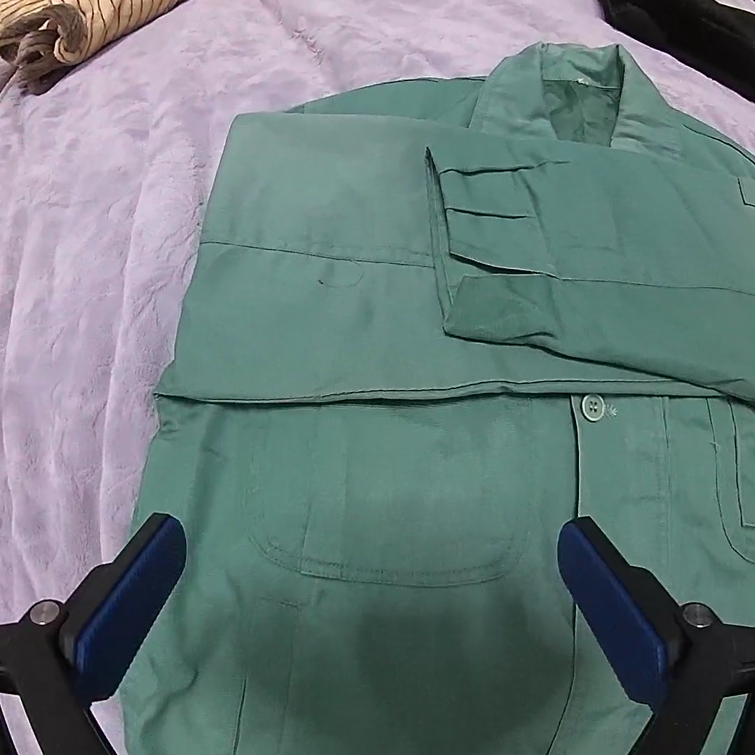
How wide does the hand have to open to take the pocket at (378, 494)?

The pocket at (378, 494) has a width of 8.6 cm.

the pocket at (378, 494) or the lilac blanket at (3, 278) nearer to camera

Of the two, the pocket at (378, 494) and the lilac blanket, the one nearest the camera is the pocket.

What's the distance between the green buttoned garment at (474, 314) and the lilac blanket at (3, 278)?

The direct distance between the green buttoned garment at (474, 314) and the lilac blanket at (3, 278) works out to 40.5 cm.

